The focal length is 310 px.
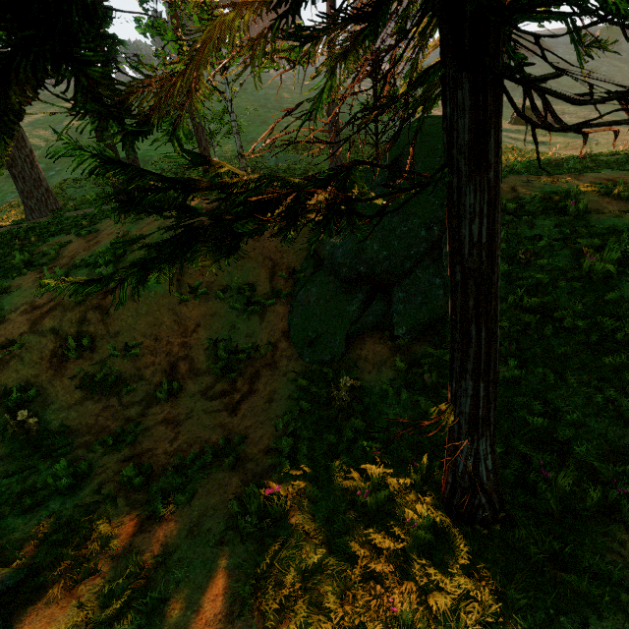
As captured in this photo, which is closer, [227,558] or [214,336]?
[227,558]

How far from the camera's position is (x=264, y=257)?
28.3ft

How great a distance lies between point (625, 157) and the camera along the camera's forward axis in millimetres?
10953

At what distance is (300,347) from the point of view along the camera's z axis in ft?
23.9

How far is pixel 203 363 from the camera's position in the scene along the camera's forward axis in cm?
767

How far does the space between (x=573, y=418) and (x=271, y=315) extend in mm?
6100

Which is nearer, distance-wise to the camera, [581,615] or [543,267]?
[581,615]

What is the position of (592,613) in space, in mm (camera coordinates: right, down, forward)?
(2455, 2647, 2781)

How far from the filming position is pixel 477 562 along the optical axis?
10.8ft

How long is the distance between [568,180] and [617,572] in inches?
364

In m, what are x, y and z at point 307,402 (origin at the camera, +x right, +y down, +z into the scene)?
(-0.15, 1.73, 6.19)

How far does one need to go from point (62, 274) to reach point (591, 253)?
12274 mm

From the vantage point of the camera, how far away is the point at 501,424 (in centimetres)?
471

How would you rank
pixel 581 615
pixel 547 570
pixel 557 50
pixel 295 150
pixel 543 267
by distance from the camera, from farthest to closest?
pixel 557 50 > pixel 295 150 > pixel 543 267 > pixel 547 570 > pixel 581 615

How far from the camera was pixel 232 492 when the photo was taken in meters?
4.59

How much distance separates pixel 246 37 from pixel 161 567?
5.06 m

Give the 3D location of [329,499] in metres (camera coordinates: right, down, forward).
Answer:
(0.21, 2.51, 4.26)

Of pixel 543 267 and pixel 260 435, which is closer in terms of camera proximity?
pixel 260 435

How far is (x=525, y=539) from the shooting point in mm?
3414

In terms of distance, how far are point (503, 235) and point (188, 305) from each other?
25.2 ft

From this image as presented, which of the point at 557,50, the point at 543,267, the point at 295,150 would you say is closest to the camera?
the point at 543,267

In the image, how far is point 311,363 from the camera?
22.9ft

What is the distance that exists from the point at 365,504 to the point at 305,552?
92 centimetres
